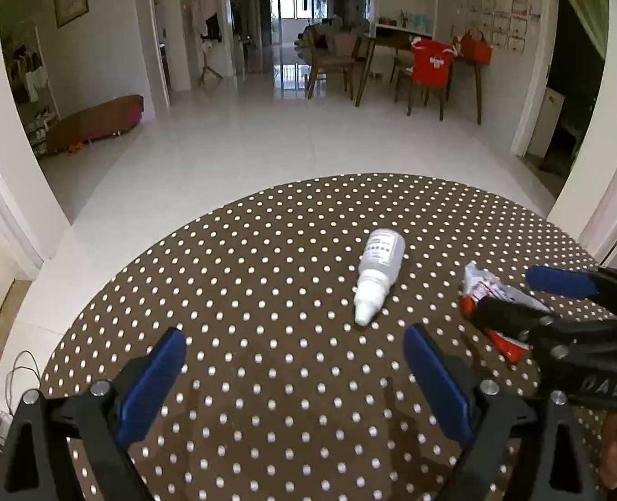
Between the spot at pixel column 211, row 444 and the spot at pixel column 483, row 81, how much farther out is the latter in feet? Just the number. 6.6
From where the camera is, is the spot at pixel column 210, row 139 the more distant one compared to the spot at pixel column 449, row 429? yes
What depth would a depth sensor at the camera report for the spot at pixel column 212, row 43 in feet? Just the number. 9.4
